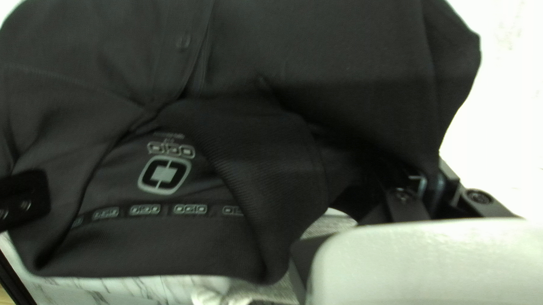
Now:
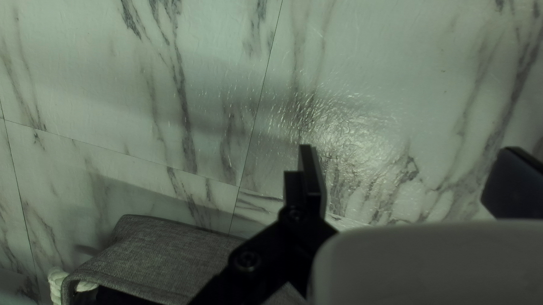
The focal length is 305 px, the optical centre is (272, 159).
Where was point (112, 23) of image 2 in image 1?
out of view
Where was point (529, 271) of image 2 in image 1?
on the gripper
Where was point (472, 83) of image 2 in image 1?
out of view
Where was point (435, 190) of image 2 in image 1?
out of view
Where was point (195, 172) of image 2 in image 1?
hidden
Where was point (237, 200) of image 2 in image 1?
hidden
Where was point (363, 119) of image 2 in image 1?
out of view
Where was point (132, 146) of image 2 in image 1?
hidden
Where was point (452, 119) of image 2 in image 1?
out of view
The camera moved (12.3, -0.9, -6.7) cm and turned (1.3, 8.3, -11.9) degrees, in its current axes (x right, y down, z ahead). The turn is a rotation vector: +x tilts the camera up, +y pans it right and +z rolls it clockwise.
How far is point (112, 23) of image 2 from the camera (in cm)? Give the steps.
Match in image 1: out of view, so can't triangulate
Estimated depth ≈ 30.7 cm
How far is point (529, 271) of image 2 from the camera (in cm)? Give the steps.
Match in image 1: it moves with the camera, so can't triangulate
Estimated depth ≈ 6.4 cm
